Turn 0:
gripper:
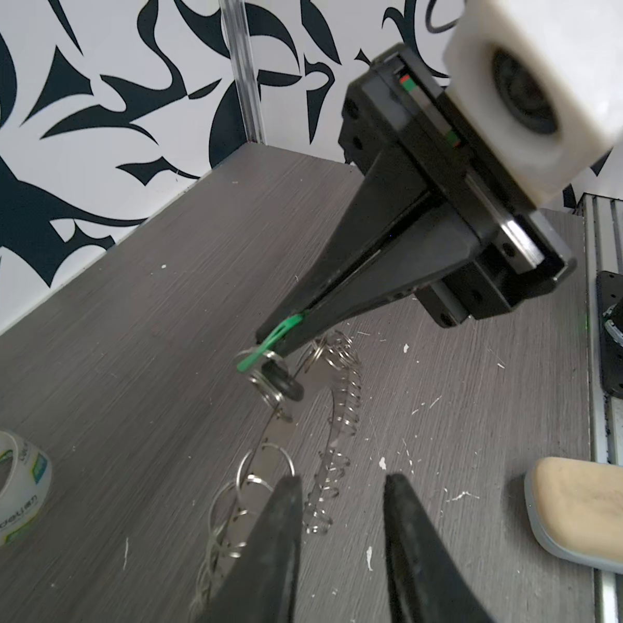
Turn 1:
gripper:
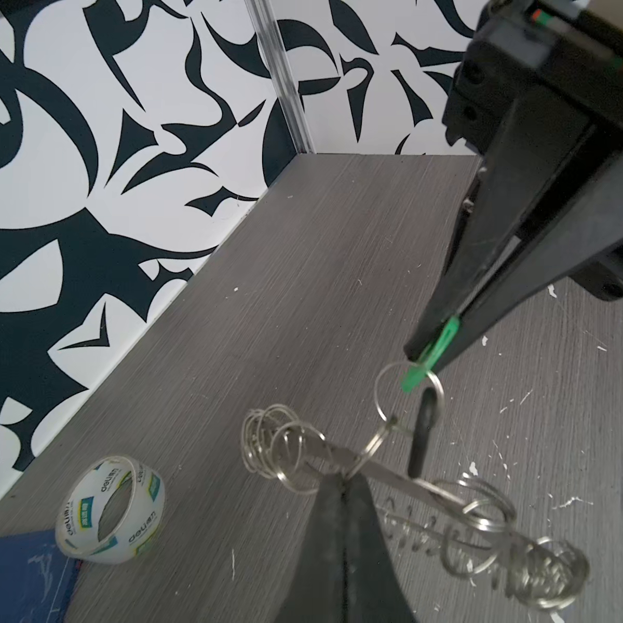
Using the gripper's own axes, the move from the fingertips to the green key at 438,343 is 30 millimetres right, 30 millimetres up and 25 millimetres forward.
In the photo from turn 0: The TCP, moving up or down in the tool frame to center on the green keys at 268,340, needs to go 23 millimetres up.
